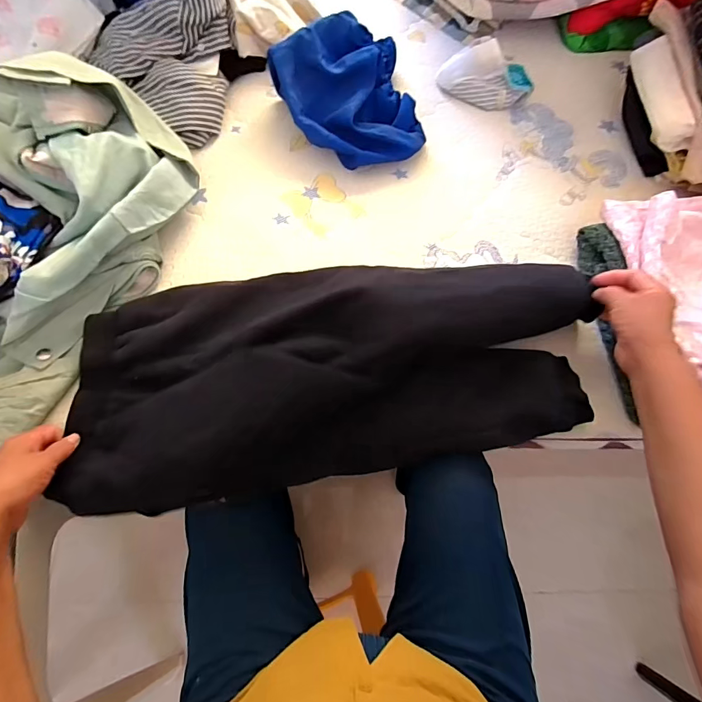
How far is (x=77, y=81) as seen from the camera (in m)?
0.46

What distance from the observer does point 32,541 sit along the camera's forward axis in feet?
1.54

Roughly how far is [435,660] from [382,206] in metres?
0.59

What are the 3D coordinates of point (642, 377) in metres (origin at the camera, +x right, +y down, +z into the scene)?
(0.301, 0.027, 0.417)

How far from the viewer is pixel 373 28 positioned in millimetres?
773

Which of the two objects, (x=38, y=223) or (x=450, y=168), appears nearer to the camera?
(x=38, y=223)

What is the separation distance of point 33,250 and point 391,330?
1.523 feet

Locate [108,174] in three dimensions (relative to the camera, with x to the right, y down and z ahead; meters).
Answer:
(-0.310, -0.225, 0.467)

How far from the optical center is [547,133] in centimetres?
68.9

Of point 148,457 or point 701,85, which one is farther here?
point 701,85

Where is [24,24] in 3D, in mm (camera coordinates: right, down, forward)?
(-539, -537, 594)

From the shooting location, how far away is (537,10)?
0.72m

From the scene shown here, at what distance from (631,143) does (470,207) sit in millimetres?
337

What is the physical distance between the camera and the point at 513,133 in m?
0.68

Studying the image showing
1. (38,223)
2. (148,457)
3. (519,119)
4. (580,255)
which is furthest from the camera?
(519,119)

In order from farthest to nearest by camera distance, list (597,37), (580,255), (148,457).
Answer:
(597,37)
(580,255)
(148,457)

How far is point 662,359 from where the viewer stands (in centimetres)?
40.7

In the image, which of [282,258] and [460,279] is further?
[282,258]

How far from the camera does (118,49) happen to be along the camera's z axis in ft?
1.96

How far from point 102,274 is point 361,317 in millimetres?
346

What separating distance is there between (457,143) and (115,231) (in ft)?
1.80

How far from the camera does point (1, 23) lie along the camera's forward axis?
587 mm

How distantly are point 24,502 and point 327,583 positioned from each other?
0.74 metres
